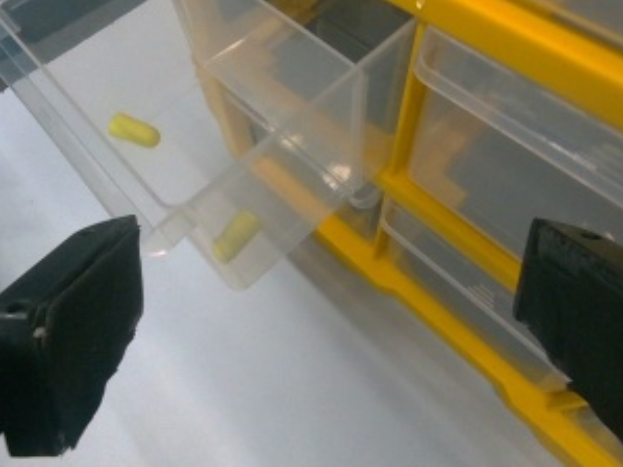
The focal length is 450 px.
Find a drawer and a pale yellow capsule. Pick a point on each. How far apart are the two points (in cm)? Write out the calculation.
Drawer: pixel (517, 159), depth ≈ 14.3 cm
Pale yellow capsule: pixel (242, 230), depth ≈ 14.3 cm
Difference across the image ≈ 9.0 cm
Depth difference = 14.3 - 14.3 = 0.0 cm
Total distance = √(difference across the image² + depth difference²) = √(9.0² + 0.0²) = 9.0 cm
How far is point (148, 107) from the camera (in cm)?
24.3
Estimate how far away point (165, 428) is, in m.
0.274
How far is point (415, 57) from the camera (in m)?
0.137
